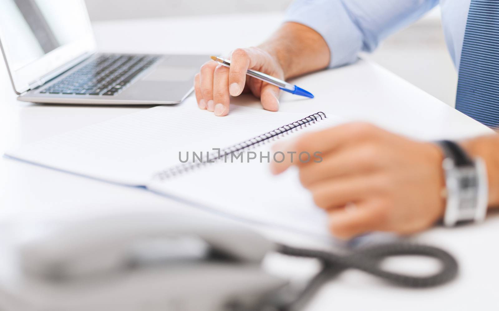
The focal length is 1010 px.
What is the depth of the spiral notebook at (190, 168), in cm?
112.0
